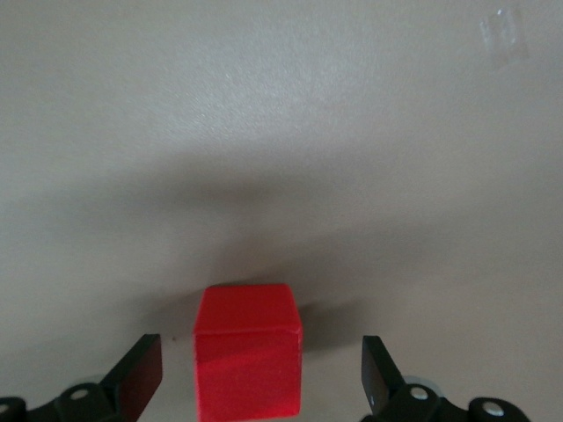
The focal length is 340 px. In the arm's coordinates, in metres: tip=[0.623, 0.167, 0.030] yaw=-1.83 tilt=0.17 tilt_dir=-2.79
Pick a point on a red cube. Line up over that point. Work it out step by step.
Red cube: at (246, 362)
Spot straight below the gripper: (262, 343)
Error right in the picture: about -0.007 m
Error up in the picture: about -0.003 m
Picture right, in the arm's axes = (cos(yaw), sin(yaw)) = (cos(-1.83), sin(-1.83)) = (-0.256, -0.967)
Picture up, in the arm's axes = (-sin(yaw), cos(yaw)) = (0.967, -0.256)
Move = error right * picture right + error up * picture up = -0.007 * (-0.256, -0.967) + (-0.003) * (0.967, -0.256) = (-0.001, 0.008) m
Target = tip + move = (0.623, 0.167) + (-0.001, 0.008) = (0.622, 0.175) m
Distance to move = sqrt((-0.001)^2 + 0.008^2) = 0.008 m
Lined up already (within 0.02 m)? 0.008 < 0.02, so yes
